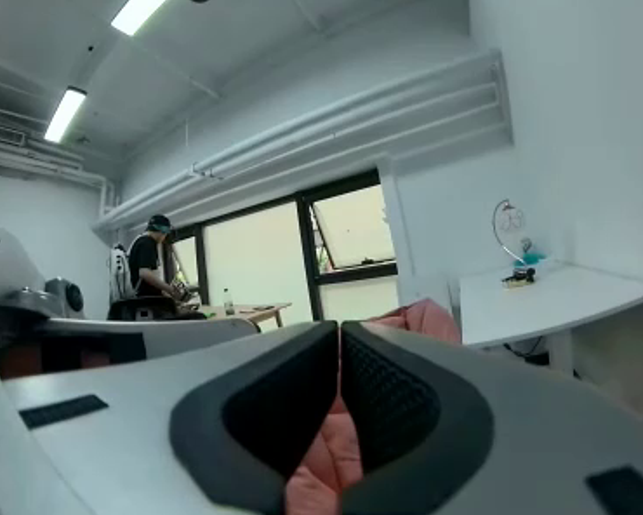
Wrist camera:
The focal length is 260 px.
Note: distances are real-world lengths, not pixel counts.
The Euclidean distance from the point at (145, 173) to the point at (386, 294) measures 365 cm.
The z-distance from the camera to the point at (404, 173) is 184 cm.
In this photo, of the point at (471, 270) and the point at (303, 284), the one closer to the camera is the point at (471, 270).
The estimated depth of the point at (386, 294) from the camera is 225 cm.
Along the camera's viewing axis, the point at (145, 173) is 335 cm out.
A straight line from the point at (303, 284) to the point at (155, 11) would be 254 cm long.
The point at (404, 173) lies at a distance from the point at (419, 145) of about 25 cm.
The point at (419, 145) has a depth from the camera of 177 cm.
